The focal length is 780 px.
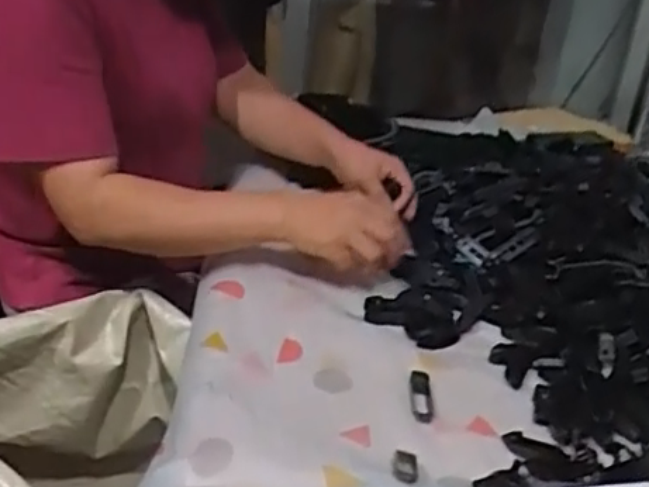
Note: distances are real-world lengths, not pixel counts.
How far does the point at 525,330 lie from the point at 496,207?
0.549 ft

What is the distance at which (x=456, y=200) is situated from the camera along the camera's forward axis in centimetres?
87.5

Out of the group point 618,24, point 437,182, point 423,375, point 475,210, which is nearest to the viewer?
point 423,375

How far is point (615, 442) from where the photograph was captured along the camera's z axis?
2.019 ft

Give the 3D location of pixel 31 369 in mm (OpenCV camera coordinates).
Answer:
(-304, 131, 799)

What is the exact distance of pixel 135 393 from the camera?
0.881 m

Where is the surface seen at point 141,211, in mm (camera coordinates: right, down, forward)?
(-174, -30, 738)

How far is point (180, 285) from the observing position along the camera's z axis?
926 millimetres

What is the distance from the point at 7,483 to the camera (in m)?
0.629

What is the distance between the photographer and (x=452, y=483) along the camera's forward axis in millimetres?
566

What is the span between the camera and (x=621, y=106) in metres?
1.924

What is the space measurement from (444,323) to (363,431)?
175mm

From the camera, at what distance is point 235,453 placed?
549 millimetres

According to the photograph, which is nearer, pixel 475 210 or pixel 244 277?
pixel 244 277

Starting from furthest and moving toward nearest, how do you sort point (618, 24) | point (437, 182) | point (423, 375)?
point (618, 24)
point (437, 182)
point (423, 375)

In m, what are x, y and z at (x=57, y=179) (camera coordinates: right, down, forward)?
(-0.252, -0.060, 0.725)

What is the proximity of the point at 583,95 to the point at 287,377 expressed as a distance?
1.532 metres

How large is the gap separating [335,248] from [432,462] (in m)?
0.258

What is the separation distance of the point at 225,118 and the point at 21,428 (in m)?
0.474

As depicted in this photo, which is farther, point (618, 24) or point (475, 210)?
point (618, 24)

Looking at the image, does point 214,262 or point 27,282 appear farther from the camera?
point 27,282

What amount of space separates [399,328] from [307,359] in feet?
0.326

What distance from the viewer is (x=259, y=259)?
784mm
